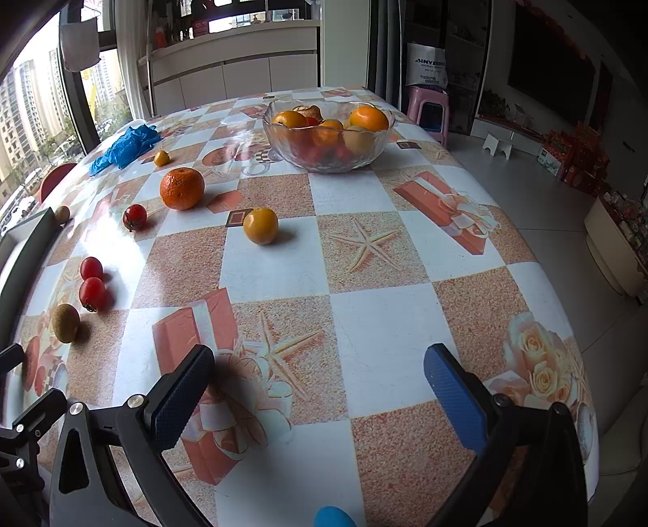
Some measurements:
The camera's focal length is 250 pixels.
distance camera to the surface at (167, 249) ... 6 in
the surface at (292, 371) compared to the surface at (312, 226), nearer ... the surface at (292, 371)
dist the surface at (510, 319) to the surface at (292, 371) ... 5 in
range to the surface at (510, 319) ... 5 in
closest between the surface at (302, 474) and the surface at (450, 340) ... the surface at (302, 474)
